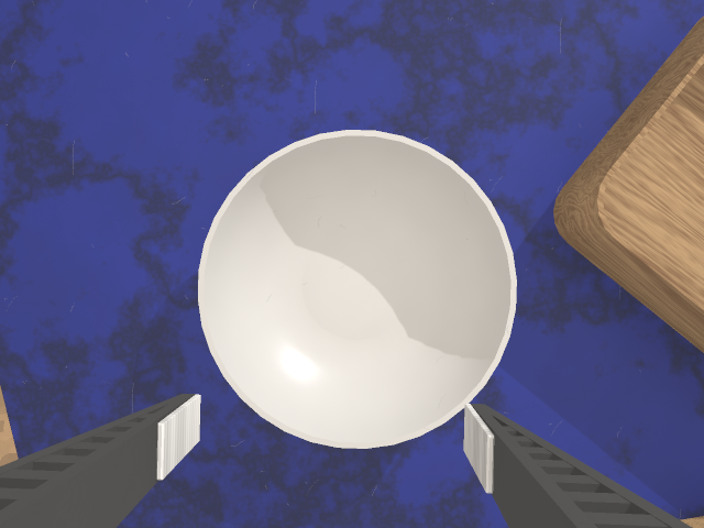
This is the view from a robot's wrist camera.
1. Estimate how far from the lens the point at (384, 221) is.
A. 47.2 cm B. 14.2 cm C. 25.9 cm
C. 25.9 cm
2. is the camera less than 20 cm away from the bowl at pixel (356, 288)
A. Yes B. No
B. No
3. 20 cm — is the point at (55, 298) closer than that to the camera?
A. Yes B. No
B. No
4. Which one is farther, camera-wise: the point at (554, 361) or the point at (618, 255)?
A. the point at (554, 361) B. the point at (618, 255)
A. the point at (554, 361)
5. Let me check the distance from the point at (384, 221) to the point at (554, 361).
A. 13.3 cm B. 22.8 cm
A. 13.3 cm
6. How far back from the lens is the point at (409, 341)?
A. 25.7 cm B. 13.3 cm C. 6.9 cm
A. 25.7 cm
